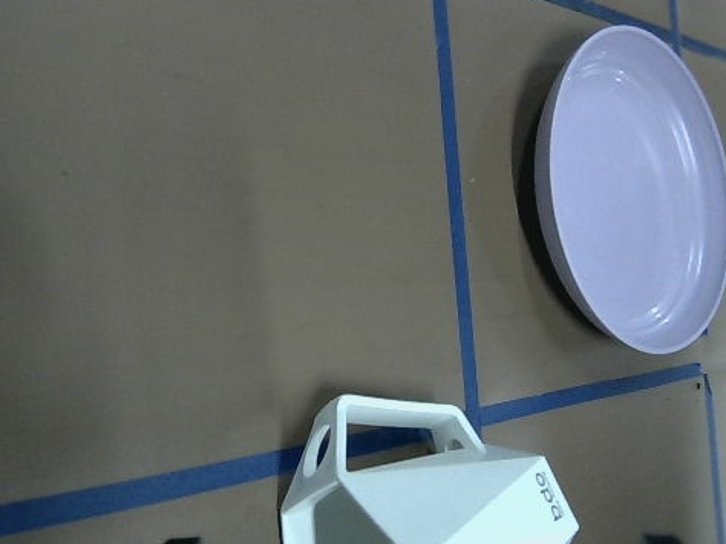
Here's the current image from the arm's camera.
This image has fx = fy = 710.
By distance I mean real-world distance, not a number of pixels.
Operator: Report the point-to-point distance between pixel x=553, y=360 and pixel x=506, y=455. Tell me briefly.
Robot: Close to 4.6 inches.
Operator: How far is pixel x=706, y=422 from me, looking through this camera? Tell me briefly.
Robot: 19.7 inches from the camera.
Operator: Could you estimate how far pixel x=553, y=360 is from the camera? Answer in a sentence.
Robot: Pixel x=553, y=360 sits about 15.7 inches away.
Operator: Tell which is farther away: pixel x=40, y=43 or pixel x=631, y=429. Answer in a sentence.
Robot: That would be pixel x=631, y=429.
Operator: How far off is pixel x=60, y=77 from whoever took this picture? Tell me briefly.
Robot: About 9.8 inches.
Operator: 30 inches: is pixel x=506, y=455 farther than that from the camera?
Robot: nope
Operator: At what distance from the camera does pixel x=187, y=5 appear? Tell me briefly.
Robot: 11.1 inches, roughly.
